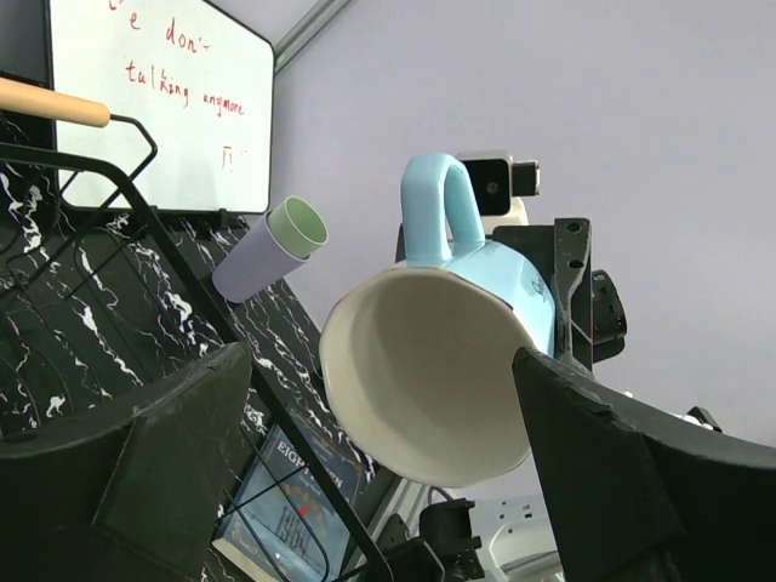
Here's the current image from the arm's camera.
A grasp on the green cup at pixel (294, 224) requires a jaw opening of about 0.073 m.
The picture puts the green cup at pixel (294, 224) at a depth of 0.603 m.
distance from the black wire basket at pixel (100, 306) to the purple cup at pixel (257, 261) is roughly 0.196 m
